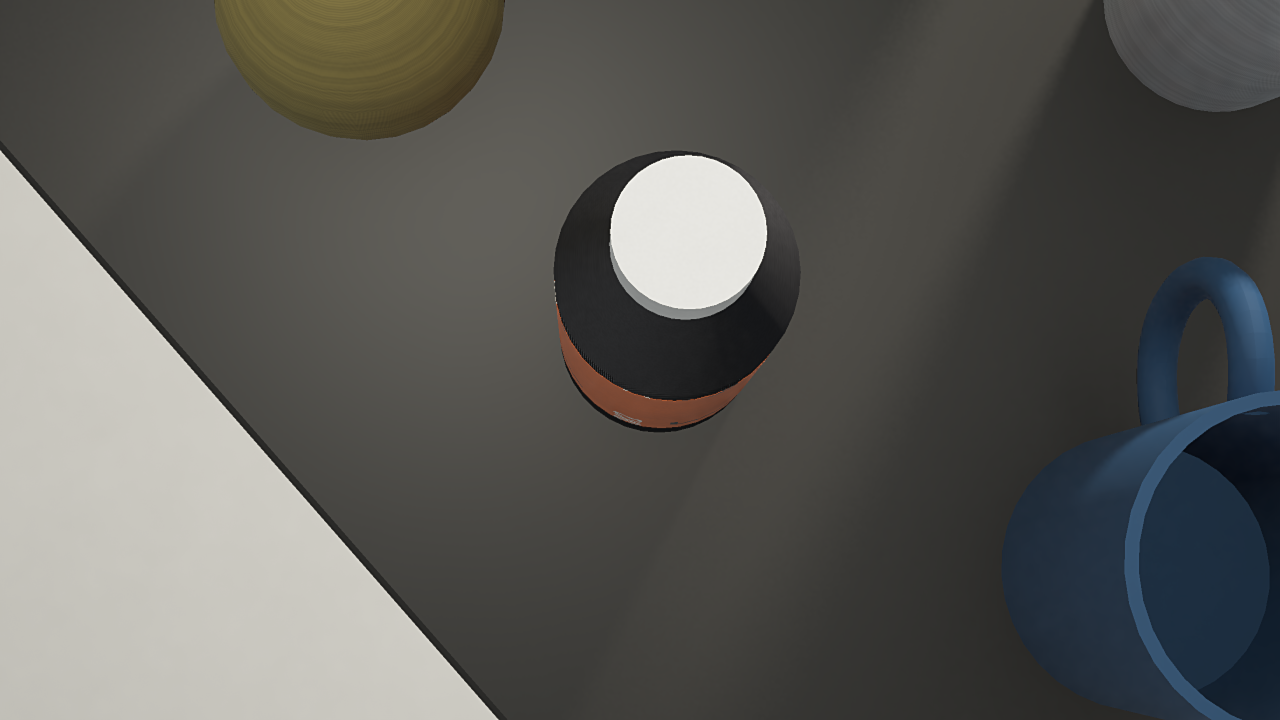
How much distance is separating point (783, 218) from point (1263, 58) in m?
0.131

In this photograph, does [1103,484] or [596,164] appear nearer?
[1103,484]

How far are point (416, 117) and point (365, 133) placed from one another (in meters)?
0.014

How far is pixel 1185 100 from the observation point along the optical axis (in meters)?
0.468

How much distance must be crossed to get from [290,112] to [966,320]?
18.7cm

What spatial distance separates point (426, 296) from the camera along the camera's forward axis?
18.18 inches

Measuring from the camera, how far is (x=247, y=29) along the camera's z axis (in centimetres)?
41.0

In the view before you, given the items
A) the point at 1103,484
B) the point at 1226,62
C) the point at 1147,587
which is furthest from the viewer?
the point at 1147,587

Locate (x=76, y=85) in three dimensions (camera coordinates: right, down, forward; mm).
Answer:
(-154, -75, 466)

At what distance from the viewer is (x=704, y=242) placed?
32.7cm

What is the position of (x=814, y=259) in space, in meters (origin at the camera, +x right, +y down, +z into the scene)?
(0.048, -0.027, 0.466)

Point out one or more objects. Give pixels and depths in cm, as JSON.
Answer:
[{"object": "mug", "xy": [1184, 534], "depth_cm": 45.6}]

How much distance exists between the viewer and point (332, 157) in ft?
1.528

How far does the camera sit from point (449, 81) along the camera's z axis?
1.382ft

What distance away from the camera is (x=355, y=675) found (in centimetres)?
131.7

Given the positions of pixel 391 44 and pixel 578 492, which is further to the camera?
pixel 578 492

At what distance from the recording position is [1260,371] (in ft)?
1.223

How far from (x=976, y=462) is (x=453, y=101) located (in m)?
0.169
